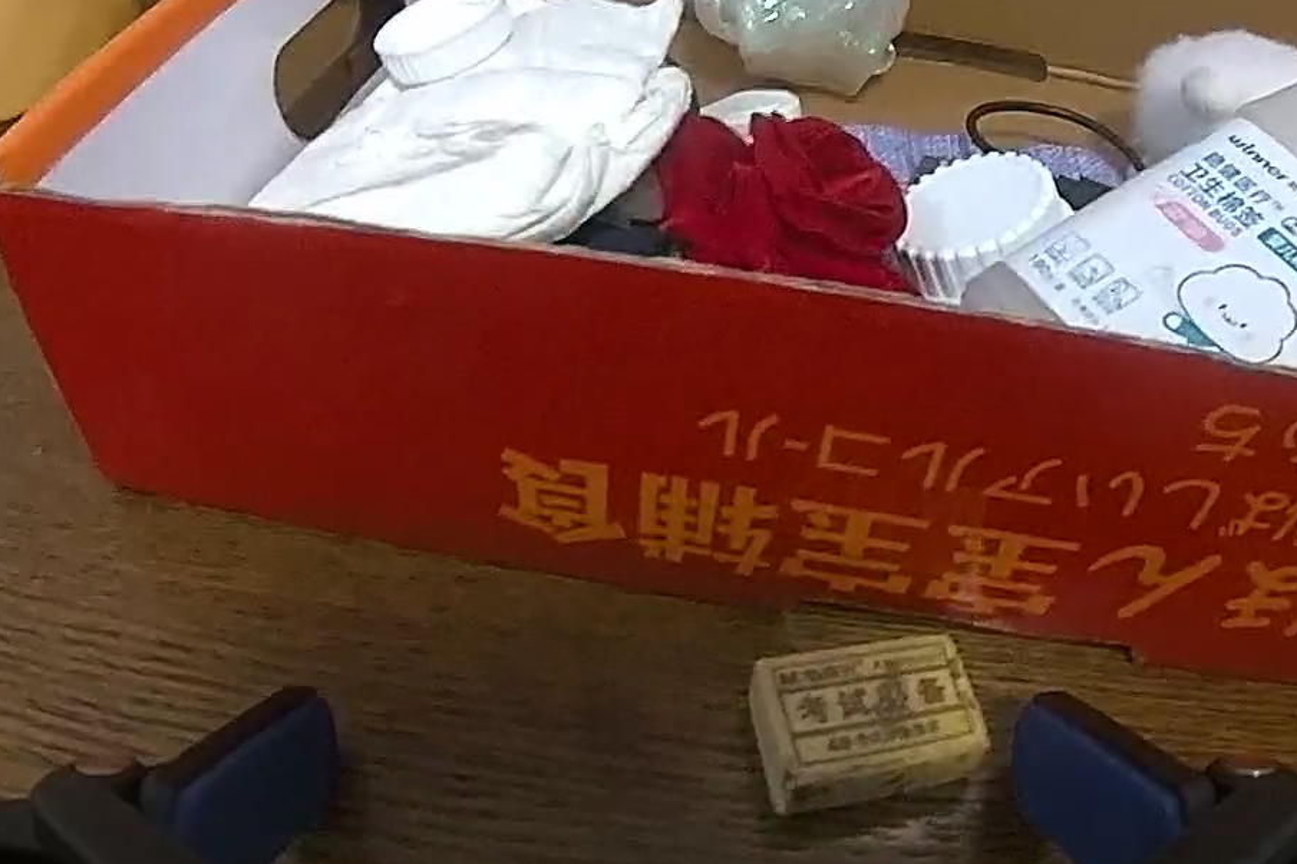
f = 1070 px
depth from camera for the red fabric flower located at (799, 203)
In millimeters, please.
The red fabric flower located at (799, 203) sits about 193 mm away.

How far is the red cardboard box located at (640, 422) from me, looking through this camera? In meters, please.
Roughly 0.145 m.

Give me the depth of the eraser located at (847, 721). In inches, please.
About 5.9 in.

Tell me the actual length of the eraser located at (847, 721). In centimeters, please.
I'd put the eraser located at (847, 721) at 3.3 cm.

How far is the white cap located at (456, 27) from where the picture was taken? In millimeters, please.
Its depth is about 216 mm.

